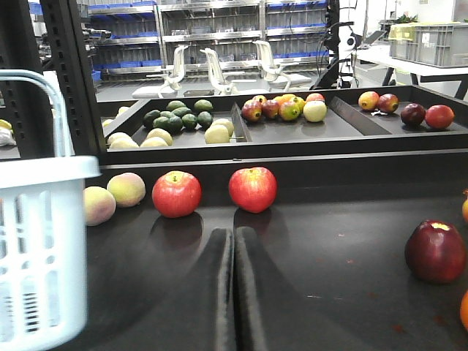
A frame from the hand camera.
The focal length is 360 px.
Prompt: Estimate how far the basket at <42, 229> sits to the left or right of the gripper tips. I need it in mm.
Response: It's 162 mm left.

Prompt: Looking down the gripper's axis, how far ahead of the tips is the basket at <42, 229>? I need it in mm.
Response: Roughly 176 mm ahead of the tips.

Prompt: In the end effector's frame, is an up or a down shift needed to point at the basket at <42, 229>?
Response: Move down.

